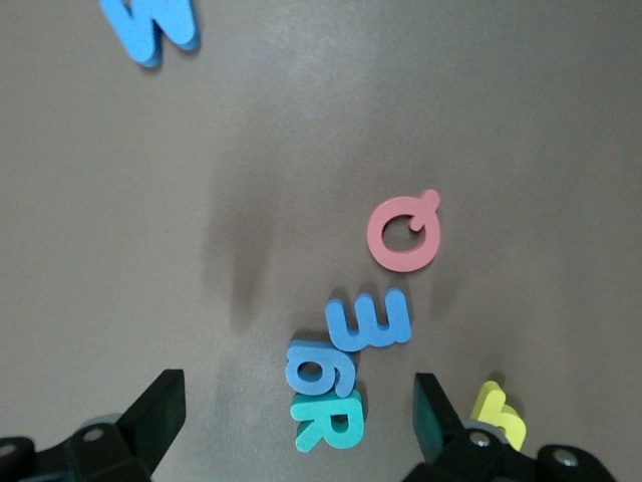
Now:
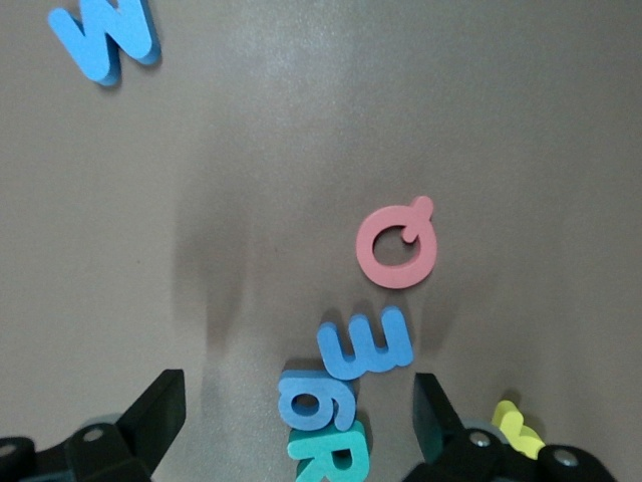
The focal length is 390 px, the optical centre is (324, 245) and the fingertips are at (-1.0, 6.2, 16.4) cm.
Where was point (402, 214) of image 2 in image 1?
[411, 205]
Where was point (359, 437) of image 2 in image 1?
[356, 404]
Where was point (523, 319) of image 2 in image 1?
[513, 308]
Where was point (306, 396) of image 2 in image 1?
[311, 364]
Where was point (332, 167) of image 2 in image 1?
[350, 157]
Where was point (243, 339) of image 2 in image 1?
[257, 310]
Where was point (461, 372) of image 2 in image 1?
[454, 353]
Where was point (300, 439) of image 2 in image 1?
[303, 402]
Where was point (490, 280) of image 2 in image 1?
[486, 270]
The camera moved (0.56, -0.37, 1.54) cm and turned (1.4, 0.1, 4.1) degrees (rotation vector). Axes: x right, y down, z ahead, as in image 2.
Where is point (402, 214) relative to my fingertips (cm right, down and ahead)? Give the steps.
In image 1: (411, 205)
Lens distortion: small
With the camera's turn undone = (411, 205) rotated by (-1.4, -0.1, -4.1) degrees = (407, 209)
Disparity in x = 407 − 402 = 5 px, too small to triangulate
Estimated depth ≈ 15.2 cm
Right of the camera = (x − centre x) × depth / focal length = (402 − 324) × 15.2 / 390 = 3.0 cm
Down from the camera = (y − centre y) × depth / focal length = (214 − 245) × 15.2 / 390 = -1.2 cm
From the fingertips = (right, down, depth) − fingertips = (3.0, -1.2, 15.2) − (-1.0, 6.2, 16.4) = (4.0, -7.4, -1.2) cm
Between the fingers? no
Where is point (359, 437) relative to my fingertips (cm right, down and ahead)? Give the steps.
In image 1: (356, 404)
Lens distortion: small
With the camera's turn undone = (356, 404) rotated by (-1.4, -0.1, -4.1) degrees = (367, 412)
Disparity in y = 412 − 437 = -25 px
Pixels from centre = 412 − 245 = 167 px
Depth = (focal length × move down − pixels from centre × move ahead) / disparity = (390 × (-0.37) − 167 × 1.54) / (-25) = (-144.3 − 257.18) / (-25) = -401.48 / (-25) = 16.1 cm
Right of the camera = (x − centre x) × depth / focal length = (359 − 324) × 16.1 / 390 = 1.4 cm
Down from the camera = (y − centre y) × depth / focal length = (437 − 245) × 16.1 / 390 = 7.9 cm
From the fingertips = (right, down, depth) − fingertips = (1.4, 7.9, 16.1) − (-1.0, 6.2, 16.4) = (2.4, 1.7, -0.3) cm
Between the fingers? maybe
